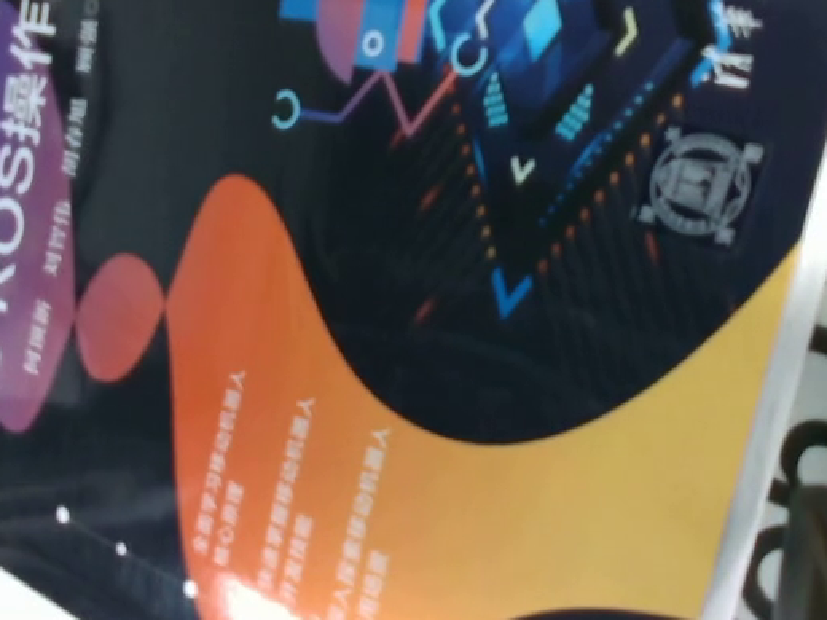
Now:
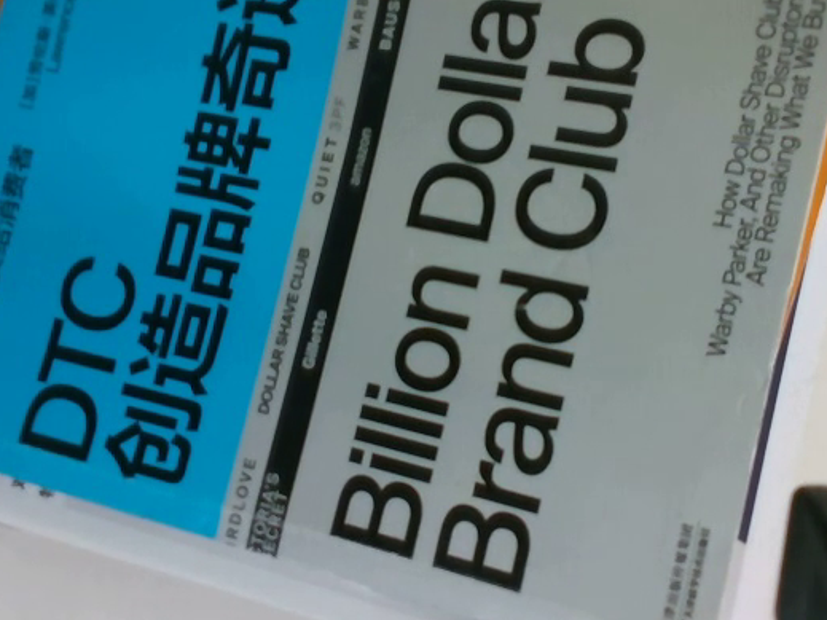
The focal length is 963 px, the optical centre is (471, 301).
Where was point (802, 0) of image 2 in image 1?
out of view
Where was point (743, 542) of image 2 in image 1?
out of view
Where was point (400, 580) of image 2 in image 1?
out of view
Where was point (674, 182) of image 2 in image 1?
out of view
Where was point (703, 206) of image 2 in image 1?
out of view
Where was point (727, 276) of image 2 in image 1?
out of view
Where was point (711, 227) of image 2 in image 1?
out of view
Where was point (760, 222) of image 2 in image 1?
out of view
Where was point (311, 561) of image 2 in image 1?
out of view
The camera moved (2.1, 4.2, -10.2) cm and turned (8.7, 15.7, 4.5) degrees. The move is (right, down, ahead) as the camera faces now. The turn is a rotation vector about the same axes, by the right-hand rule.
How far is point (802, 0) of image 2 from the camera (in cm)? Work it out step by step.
In image 1: out of view, so can't triangulate
Depth by eye ≈ 22.8 cm
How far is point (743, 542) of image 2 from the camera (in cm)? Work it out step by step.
In image 1: out of view, so can't triangulate
Depth by eye ≈ 25.3 cm
